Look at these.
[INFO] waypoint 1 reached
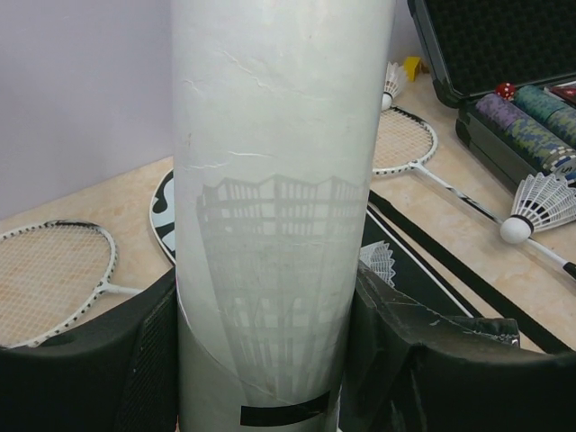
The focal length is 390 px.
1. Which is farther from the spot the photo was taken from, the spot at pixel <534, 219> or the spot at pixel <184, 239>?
The spot at pixel <534, 219>
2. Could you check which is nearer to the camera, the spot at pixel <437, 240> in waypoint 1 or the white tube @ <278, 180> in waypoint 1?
The white tube @ <278, 180> in waypoint 1
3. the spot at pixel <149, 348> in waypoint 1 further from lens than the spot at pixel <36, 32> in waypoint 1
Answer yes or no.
No
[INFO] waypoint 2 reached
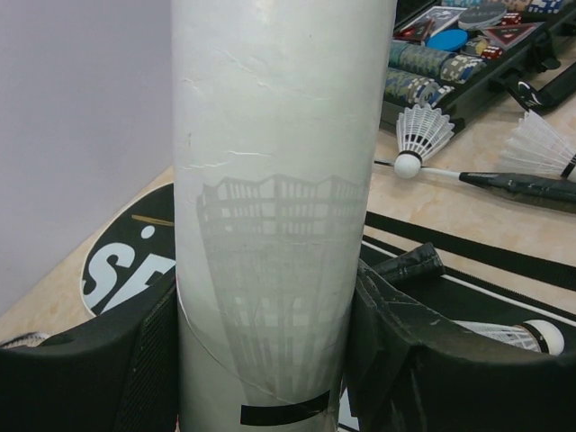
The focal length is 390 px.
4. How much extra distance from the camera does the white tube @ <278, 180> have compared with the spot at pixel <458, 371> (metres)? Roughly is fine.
0.03 metres
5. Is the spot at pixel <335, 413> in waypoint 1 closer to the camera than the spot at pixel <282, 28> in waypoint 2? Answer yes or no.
No
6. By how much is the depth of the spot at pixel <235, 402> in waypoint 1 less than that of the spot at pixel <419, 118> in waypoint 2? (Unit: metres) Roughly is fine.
0.33 metres
